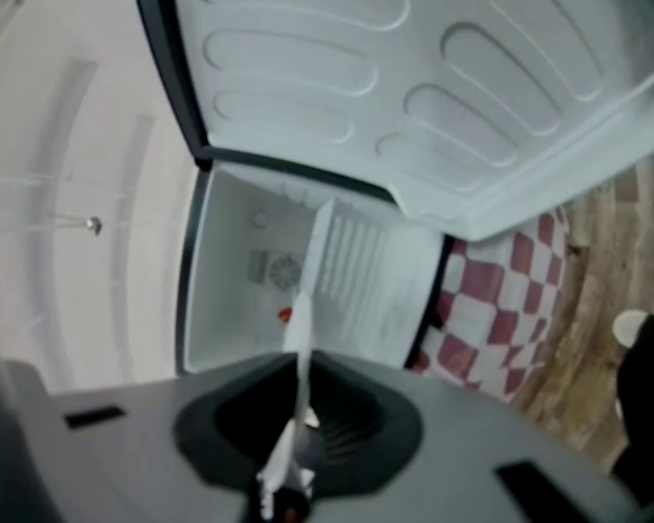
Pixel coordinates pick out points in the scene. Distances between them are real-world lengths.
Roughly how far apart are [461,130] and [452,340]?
329 mm

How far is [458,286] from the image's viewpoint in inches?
13.45

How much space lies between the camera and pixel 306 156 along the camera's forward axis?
20.5cm

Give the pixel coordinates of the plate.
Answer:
(306,319)

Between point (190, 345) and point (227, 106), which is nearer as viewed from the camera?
point (227, 106)

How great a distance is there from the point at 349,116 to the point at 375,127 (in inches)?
1.13

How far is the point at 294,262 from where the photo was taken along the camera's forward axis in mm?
490

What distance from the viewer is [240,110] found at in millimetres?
159

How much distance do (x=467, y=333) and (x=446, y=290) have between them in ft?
0.312

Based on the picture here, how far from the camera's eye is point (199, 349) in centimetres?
30.9

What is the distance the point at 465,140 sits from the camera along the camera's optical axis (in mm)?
162

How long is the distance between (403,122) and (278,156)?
136 mm

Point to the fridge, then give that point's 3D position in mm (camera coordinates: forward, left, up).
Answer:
[257, 281], at (485, 178, -52)

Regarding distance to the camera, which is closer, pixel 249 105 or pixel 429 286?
pixel 249 105

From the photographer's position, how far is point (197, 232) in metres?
0.256

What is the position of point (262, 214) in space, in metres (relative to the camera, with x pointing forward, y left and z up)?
(0.462, 0.158, 0.118)

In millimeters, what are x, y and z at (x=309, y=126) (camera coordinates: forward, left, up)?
(179, 14, 140)

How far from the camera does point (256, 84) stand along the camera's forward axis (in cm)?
13.3
